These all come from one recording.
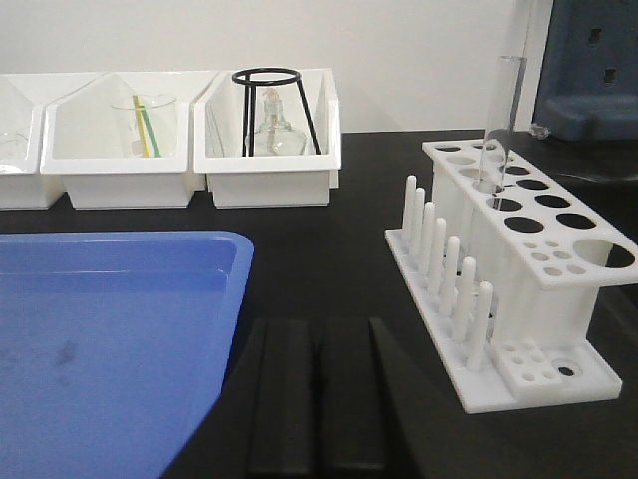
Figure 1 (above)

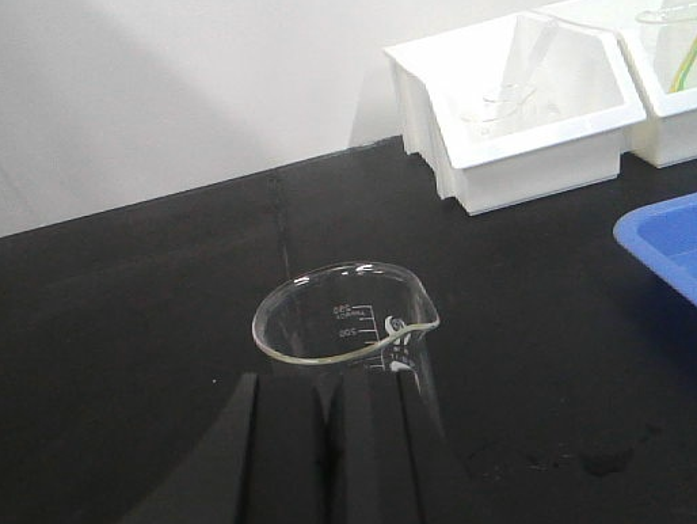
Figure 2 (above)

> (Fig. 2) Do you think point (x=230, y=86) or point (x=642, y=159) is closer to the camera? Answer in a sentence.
The closer one is point (x=642, y=159).
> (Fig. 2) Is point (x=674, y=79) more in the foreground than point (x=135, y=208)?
Yes
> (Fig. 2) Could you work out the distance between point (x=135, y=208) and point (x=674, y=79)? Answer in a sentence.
I'd say 22.7 inches.
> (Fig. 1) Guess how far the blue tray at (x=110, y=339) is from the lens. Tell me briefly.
Looks like 14.3 inches.
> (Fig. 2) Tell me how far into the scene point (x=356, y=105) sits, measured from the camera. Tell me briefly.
Estimated at 30.8 inches.
